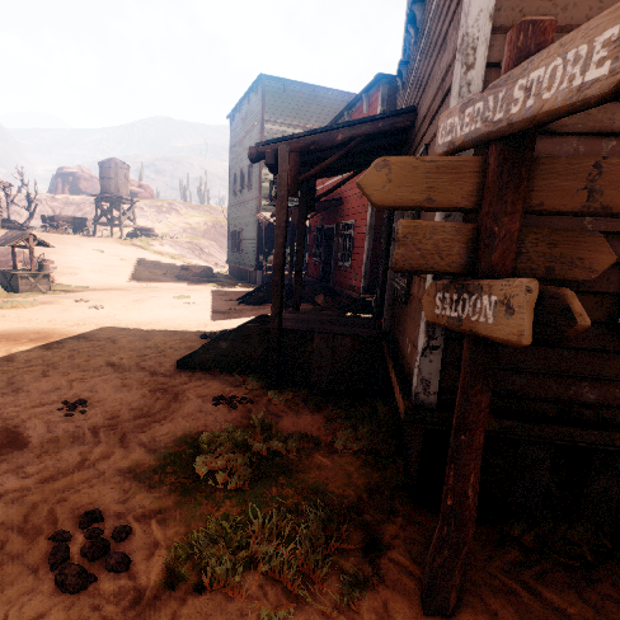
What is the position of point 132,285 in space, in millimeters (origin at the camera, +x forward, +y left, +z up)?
(20767, 9229, 1237)

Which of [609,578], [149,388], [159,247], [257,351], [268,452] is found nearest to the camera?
[609,578]

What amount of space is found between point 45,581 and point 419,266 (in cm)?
315

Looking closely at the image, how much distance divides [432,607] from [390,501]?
1.19 m

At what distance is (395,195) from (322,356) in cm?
441

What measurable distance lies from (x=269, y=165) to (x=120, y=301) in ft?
34.2

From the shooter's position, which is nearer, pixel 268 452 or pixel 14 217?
pixel 268 452

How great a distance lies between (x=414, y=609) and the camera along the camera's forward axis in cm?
248

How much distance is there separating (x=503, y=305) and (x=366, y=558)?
7.08ft

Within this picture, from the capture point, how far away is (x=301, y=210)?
27.2 ft

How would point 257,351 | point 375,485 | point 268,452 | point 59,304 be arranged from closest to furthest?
point 375,485, point 268,452, point 257,351, point 59,304

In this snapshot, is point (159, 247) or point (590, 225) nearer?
point (590, 225)

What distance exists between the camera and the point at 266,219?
72.6ft

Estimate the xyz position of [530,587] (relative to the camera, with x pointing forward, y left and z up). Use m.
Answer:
(2.74, -1.51, -1.92)

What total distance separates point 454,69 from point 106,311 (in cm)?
1179

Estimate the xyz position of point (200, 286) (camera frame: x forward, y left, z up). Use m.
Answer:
(22.03, 6.04, 1.22)

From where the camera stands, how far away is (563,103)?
5.16 ft

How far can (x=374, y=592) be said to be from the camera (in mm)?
2559

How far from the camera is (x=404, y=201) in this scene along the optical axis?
2.32 m

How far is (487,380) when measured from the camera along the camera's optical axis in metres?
2.23

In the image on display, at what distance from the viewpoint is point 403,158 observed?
2301 mm

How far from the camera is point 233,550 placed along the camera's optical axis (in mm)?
2798

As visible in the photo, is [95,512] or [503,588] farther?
[95,512]
